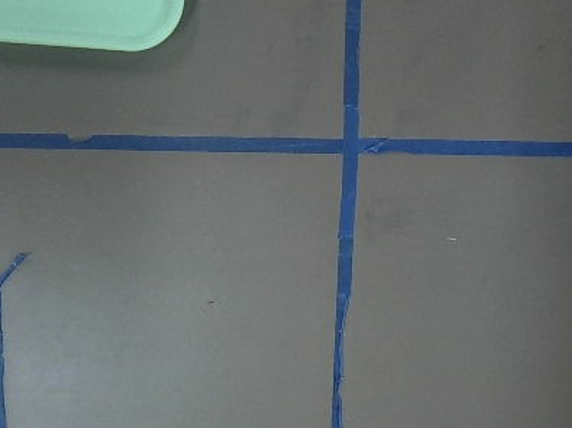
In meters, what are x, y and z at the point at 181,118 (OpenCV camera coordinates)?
(-0.069, -0.063, 0.449)

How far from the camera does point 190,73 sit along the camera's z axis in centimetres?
44.7

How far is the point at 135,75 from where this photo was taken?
446 mm

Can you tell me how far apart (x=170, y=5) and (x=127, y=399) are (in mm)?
270

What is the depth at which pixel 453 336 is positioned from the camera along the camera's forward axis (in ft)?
1.525

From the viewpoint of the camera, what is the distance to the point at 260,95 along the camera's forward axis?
0.449 metres

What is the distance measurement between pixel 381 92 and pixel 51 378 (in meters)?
0.303

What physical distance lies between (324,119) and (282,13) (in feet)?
0.240

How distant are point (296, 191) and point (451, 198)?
105 mm

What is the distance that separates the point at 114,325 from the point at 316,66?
0.224m

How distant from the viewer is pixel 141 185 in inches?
17.83

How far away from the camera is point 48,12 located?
1.442 feet

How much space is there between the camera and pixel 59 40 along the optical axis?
0.435 m

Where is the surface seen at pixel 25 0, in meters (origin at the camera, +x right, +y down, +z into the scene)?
(-0.168, -0.137, 0.439)

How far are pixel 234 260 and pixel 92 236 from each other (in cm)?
9.9

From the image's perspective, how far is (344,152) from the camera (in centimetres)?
45.3

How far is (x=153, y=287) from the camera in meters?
0.459

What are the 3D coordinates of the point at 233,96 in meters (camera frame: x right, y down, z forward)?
(-0.035, -0.077, 0.448)
